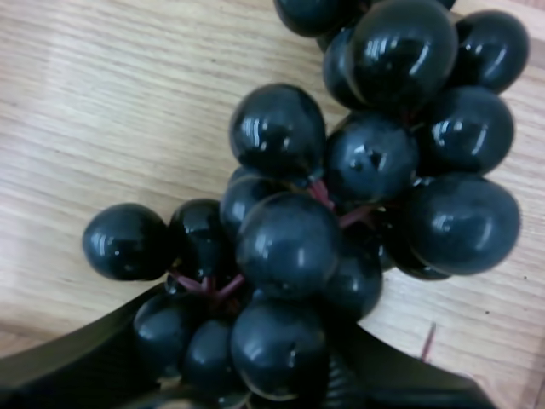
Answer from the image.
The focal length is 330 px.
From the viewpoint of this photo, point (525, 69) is 11.4 cm away.
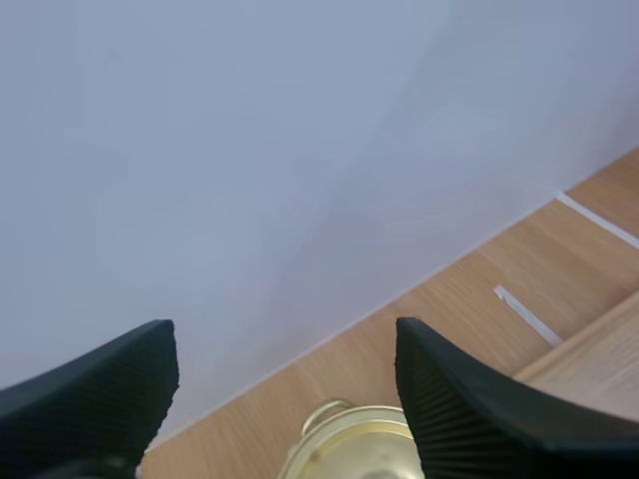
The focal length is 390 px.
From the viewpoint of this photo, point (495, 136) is 37.4 cm away.
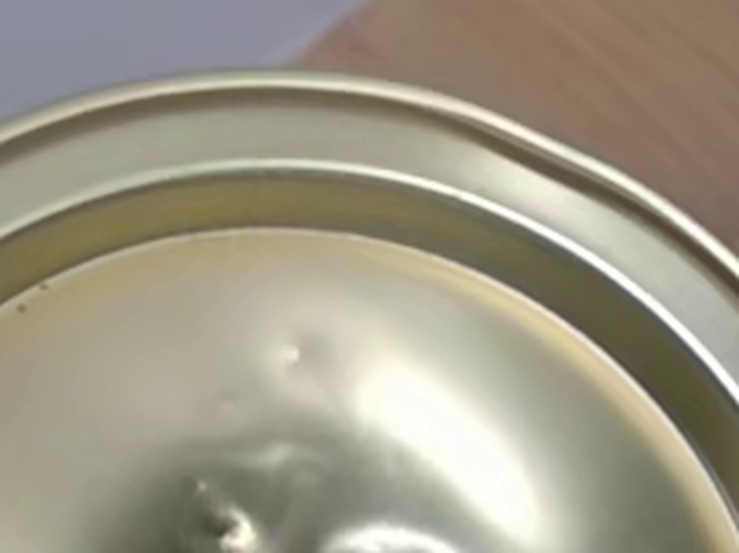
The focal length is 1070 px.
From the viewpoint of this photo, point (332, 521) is 13.7 cm away.
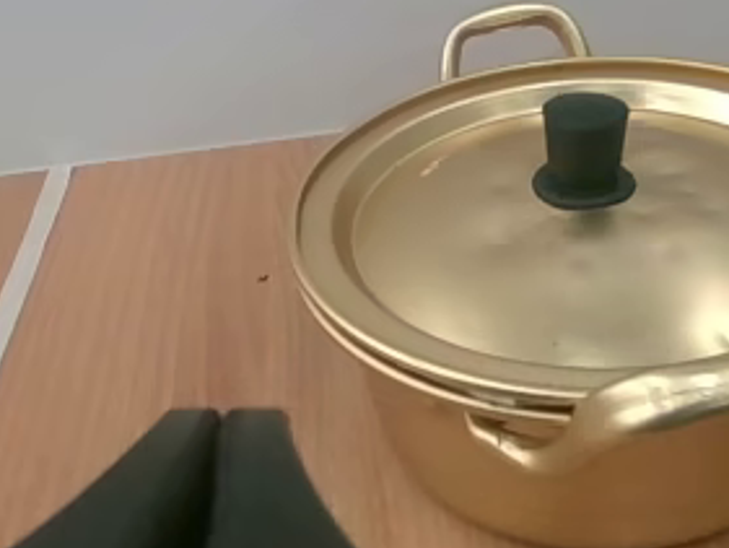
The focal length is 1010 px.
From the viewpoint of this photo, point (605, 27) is 46.9 cm away.
